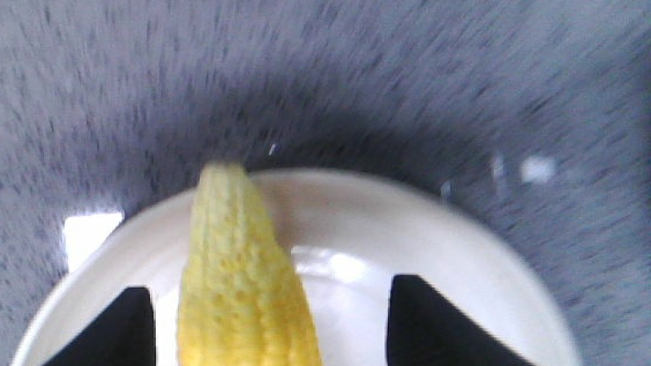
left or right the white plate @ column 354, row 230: Right.
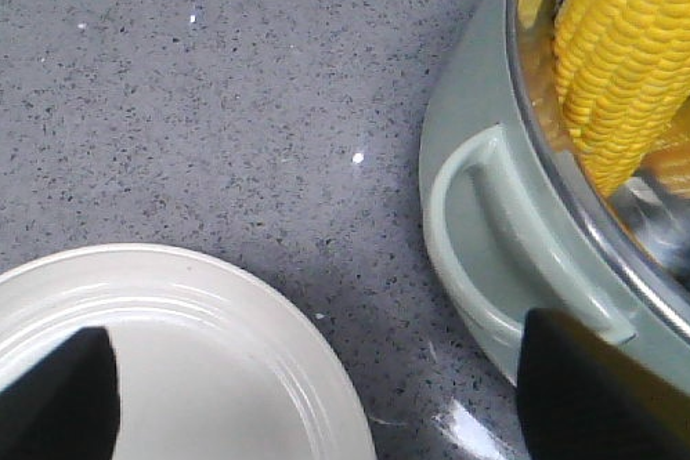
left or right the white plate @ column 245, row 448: Left.
